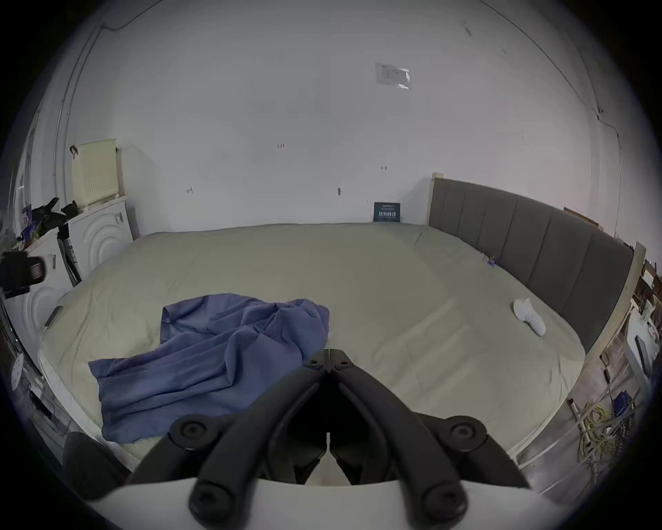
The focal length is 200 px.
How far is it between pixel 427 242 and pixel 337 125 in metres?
0.817

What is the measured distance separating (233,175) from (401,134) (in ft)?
3.449

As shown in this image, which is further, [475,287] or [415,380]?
[475,287]

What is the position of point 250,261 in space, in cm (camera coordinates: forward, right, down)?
(66.7, -29.0, -1.6)

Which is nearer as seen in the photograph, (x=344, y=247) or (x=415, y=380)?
(x=415, y=380)

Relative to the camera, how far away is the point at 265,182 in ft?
3.468

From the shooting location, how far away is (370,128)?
0.957 metres

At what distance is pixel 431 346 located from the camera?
0.335 meters

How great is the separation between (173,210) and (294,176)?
909 millimetres

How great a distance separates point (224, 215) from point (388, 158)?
1085 millimetres

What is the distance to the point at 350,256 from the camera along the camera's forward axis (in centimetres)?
70.8

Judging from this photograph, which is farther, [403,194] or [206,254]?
[403,194]

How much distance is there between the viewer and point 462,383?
25.3 centimetres

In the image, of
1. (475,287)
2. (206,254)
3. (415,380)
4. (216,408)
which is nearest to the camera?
(216,408)

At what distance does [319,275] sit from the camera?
58.5cm

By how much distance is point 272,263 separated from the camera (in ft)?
2.141

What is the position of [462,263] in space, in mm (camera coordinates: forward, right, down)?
(611, 477, -9)

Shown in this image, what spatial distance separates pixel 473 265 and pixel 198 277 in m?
0.954

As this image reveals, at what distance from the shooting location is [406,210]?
1195 millimetres

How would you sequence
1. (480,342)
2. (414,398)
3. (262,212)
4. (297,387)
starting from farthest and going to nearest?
(262,212)
(480,342)
(414,398)
(297,387)

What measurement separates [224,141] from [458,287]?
1365mm

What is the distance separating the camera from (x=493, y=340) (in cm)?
31.6

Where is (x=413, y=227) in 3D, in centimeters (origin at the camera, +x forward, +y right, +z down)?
(105.4, 47.8, -22.1)
